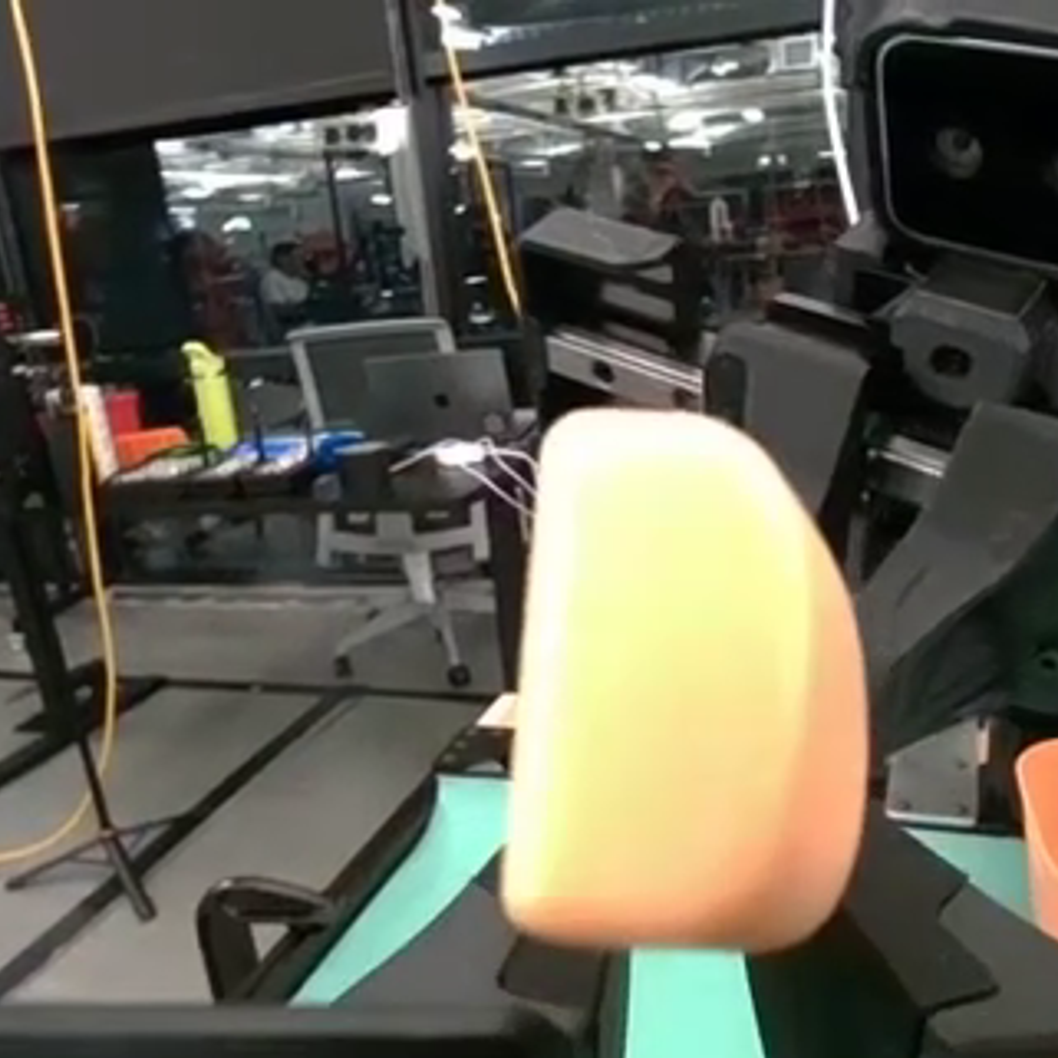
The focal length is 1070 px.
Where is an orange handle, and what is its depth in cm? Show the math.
Location: (670, 888)
Edges: (674, 948), (719, 423)
Size in the image = √((719 - 674)² + (948 - 423)²) = 527 px
Real size ≈ 3.3 cm
Distance = focal length × real size / size in the image = 1070 × 3.3 / 527 = 6.7 cm
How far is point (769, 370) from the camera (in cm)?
18.0
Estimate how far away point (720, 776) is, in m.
0.064
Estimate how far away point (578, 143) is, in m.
3.405
